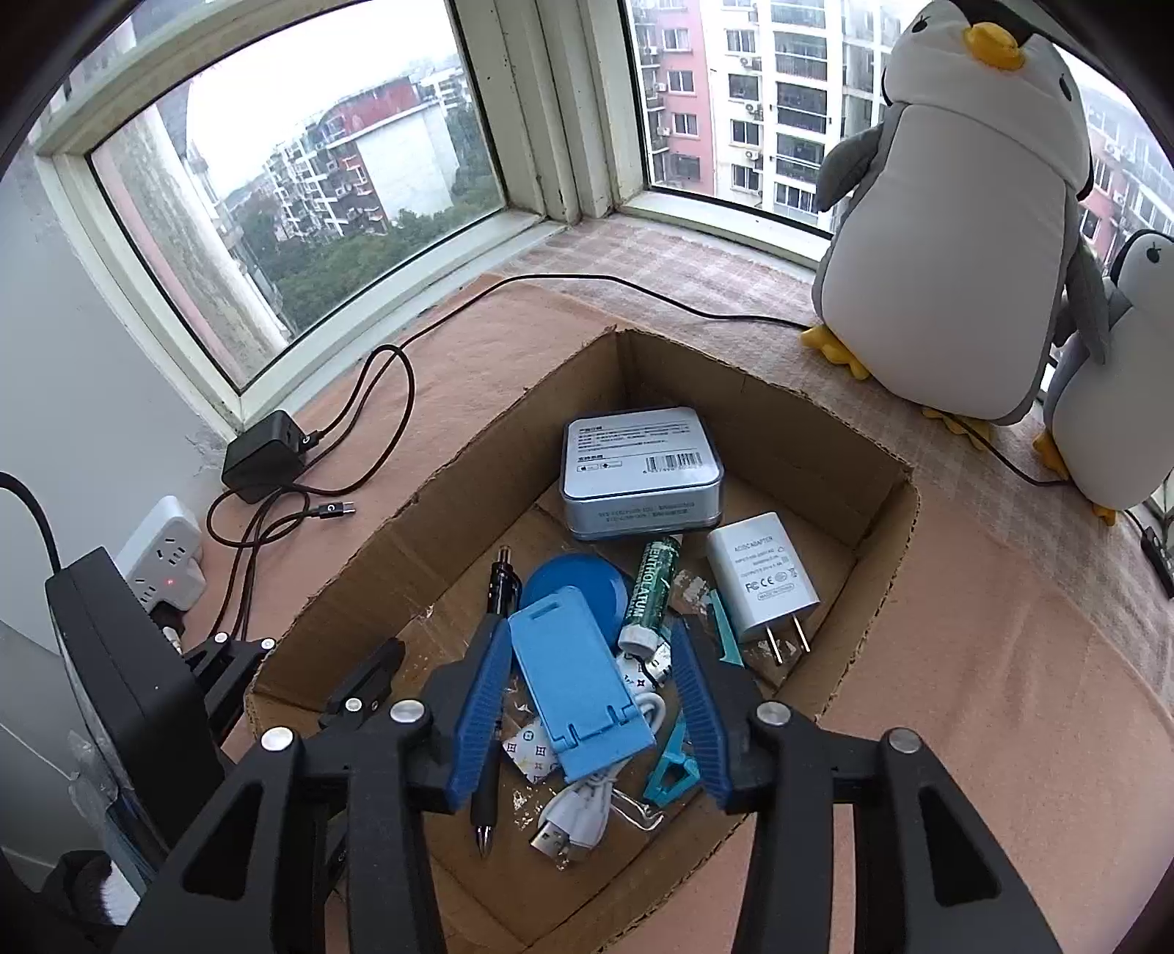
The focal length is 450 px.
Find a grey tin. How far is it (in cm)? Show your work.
Location: (642, 469)
Edge pixels: (560, 480), (722, 465)
Apparent size = √((722 - 560)² + (480 - 465)²) = 163 px
Physical size ≈ 7.0 cm
Distance = focal length × physical size / apparent size = 450 × 7.0 / 163 = 19.3 cm
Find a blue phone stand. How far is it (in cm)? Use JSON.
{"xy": [577, 689], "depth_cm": 16.6}
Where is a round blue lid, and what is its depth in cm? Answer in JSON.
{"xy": [587, 583], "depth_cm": 19.8}
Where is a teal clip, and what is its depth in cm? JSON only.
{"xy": [671, 770], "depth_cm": 15.6}
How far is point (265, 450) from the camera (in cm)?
26.4
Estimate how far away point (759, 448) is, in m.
0.208
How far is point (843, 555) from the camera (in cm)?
19.7
